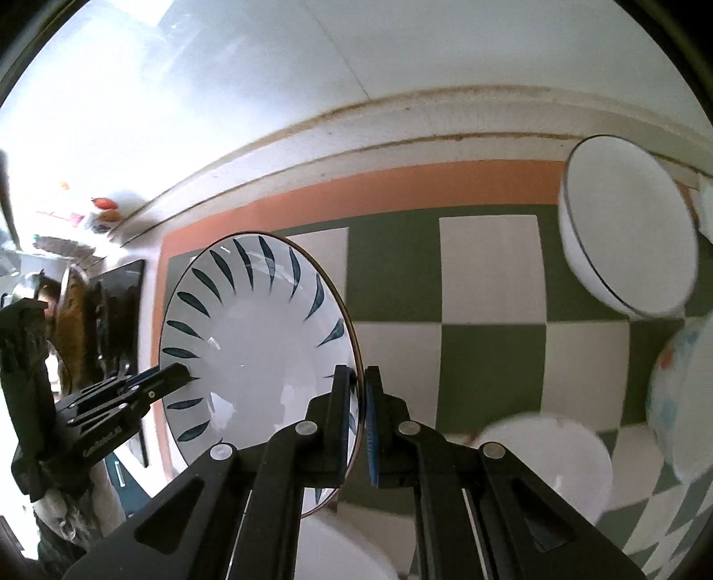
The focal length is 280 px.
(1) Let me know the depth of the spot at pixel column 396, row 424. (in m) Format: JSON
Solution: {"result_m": 0.079}
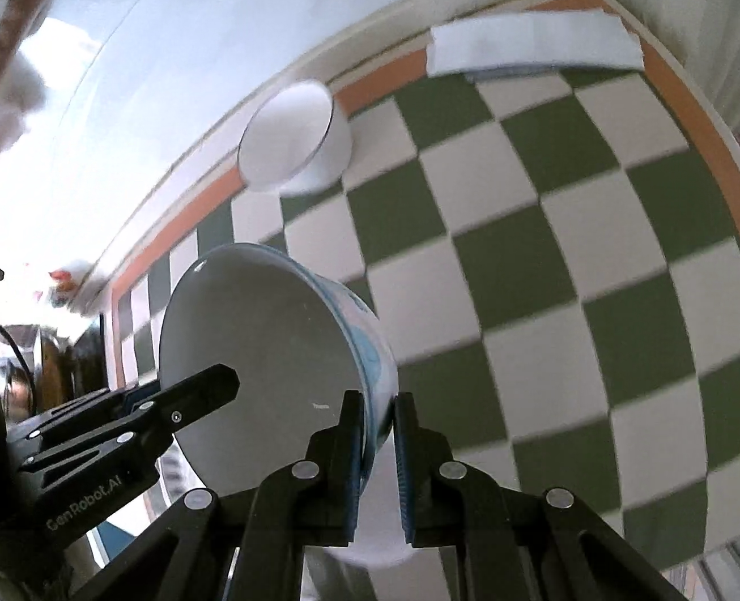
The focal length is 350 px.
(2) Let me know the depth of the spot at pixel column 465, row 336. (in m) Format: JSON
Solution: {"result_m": 0.238}
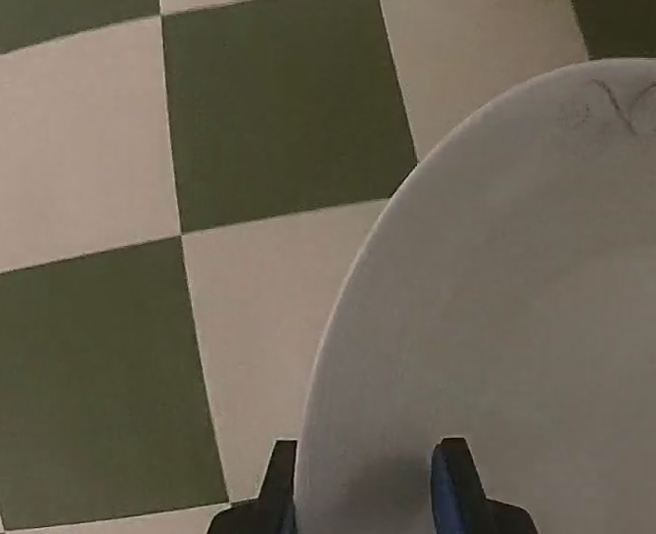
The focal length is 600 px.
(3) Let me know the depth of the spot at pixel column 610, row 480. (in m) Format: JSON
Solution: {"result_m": 0.144}
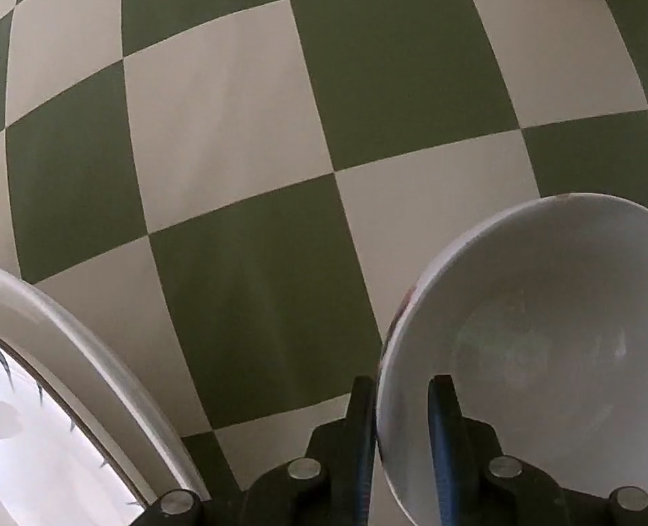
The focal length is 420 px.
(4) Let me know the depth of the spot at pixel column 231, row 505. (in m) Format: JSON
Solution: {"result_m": 0.073}
